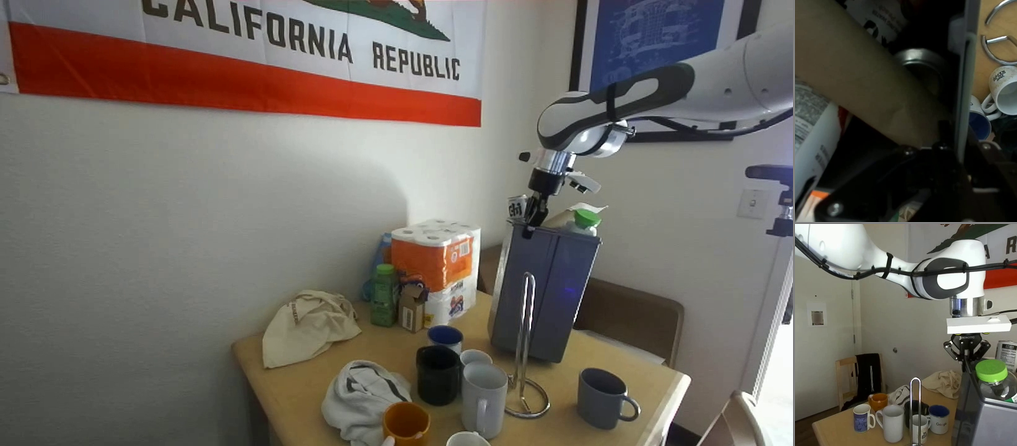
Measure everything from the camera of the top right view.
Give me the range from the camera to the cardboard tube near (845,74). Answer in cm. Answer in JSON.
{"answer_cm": 13}
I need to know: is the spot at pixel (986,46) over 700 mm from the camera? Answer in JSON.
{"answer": false}
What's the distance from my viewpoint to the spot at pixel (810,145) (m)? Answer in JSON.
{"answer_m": 0.14}
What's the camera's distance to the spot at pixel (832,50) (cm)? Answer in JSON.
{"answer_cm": 12}
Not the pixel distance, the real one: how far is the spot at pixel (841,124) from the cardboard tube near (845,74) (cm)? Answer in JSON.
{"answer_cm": 5}
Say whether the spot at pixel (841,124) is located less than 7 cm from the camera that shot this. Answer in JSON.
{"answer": false}
